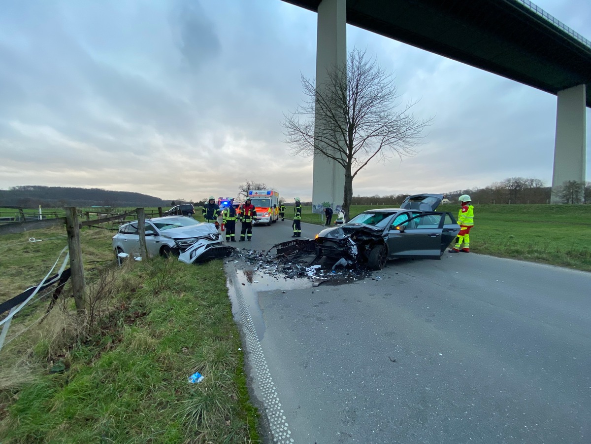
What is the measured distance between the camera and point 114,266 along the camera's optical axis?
6.48 m

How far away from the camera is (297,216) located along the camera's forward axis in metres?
13.0

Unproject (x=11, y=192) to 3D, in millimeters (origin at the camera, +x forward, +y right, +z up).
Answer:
(18375, -20157, 2112)

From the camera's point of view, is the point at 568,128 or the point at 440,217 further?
the point at 568,128

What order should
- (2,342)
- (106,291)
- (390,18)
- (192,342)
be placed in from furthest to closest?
(390,18) → (106,291) → (192,342) → (2,342)

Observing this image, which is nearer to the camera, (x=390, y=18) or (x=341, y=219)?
(x=341, y=219)

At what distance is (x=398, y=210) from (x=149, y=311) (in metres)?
6.03

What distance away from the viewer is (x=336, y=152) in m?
27.6

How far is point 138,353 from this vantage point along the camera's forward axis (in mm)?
2631

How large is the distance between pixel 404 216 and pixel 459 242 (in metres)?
3.53

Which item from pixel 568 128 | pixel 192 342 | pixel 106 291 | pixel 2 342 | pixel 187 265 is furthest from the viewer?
pixel 568 128

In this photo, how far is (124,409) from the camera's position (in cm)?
191

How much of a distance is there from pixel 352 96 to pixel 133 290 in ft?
60.2

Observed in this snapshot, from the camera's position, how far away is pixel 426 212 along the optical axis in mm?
6820

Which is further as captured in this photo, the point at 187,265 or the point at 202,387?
the point at 187,265

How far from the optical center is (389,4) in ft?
96.6

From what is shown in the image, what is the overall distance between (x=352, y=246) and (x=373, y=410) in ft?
13.4

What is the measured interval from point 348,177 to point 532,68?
44797 mm

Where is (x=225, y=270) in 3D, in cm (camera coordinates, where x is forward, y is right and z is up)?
(659, -178, -123)

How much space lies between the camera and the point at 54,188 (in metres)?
19.6

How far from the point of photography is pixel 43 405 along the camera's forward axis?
1.98 m

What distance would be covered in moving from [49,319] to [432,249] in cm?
729

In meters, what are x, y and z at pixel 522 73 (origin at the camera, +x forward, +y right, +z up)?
(42.72, 37.37, 24.47)
